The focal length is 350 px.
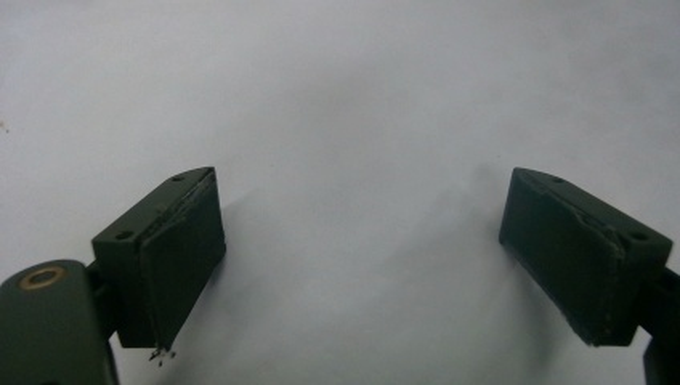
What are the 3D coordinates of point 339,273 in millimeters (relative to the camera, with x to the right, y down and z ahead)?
(0, 23, 100)

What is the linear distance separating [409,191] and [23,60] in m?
0.150

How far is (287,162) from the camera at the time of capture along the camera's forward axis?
0.114 m

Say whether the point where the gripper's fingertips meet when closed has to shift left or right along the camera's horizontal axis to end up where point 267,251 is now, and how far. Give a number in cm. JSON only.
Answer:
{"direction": "left", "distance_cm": 3.1}

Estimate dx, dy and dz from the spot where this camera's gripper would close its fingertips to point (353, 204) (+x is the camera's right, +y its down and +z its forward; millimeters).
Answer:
(-6, 2, -3)

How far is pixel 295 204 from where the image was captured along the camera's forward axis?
0.355 ft

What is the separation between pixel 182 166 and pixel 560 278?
10.8 centimetres

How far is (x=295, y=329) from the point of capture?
0.307 ft

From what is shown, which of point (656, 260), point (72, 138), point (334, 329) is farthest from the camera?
point (72, 138)

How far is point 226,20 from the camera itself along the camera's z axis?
0.457 ft

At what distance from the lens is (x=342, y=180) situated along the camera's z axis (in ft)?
0.367

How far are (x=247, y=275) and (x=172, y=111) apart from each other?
0.065m

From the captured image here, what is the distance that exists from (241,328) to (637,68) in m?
0.169

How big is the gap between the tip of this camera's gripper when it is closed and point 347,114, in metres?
0.032

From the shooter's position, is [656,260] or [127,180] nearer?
[656,260]

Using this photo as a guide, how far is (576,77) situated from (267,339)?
142 mm

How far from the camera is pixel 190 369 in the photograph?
0.089m

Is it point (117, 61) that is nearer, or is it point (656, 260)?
point (656, 260)

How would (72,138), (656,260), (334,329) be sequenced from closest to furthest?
(656,260)
(334,329)
(72,138)

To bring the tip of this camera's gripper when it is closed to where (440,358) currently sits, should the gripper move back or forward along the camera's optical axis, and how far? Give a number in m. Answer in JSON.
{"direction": "back", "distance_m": 0.020}

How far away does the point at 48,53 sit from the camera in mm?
130

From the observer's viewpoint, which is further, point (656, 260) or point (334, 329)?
point (334, 329)

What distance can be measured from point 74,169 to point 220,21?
77mm

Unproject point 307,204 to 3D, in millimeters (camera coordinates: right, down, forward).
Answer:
(-10, 4, 108)

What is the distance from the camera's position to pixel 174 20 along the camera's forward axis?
139 millimetres

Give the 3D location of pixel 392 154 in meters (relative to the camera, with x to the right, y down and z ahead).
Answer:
(0.017, -0.013, 0.116)

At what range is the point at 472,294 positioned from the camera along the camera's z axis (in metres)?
0.098
